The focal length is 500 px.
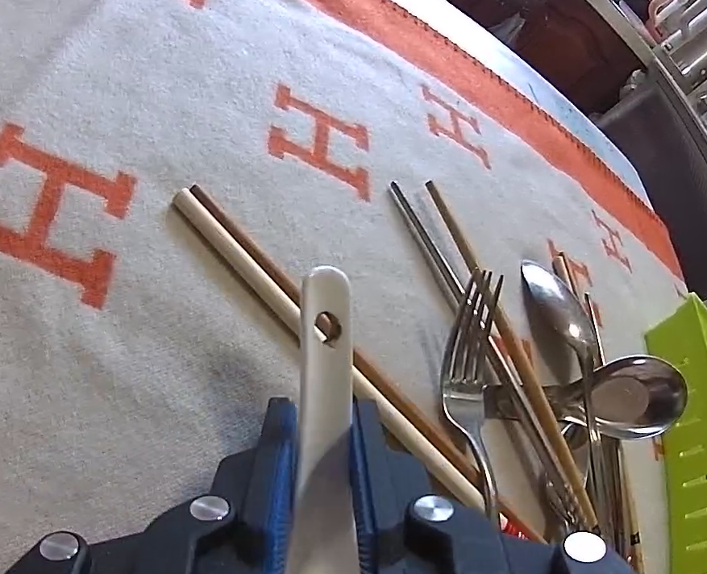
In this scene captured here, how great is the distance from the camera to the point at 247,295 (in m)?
0.14

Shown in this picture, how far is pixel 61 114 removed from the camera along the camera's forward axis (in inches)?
5.01

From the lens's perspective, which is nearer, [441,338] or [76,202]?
[76,202]

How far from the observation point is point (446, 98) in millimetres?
280

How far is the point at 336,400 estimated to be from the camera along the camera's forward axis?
11.3 centimetres

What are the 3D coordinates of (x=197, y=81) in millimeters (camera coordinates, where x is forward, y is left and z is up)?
(167, 57, 76)

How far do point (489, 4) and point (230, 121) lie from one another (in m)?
0.97

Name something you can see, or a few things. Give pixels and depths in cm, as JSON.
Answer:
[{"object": "fork", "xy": [464, 369], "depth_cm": 17.5}]

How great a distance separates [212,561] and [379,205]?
15.1 cm

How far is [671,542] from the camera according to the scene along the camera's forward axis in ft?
0.75

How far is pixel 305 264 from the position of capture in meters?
0.16

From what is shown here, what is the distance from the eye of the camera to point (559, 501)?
0.17 metres

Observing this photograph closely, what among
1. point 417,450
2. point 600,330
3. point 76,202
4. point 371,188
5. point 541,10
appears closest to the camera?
point 76,202

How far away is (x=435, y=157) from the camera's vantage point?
239mm

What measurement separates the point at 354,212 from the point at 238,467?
0.11 meters

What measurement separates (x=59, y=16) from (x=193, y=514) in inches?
6.91

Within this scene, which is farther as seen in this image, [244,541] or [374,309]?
[374,309]

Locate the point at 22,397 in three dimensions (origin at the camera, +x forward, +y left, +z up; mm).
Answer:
(92, 74, -25)
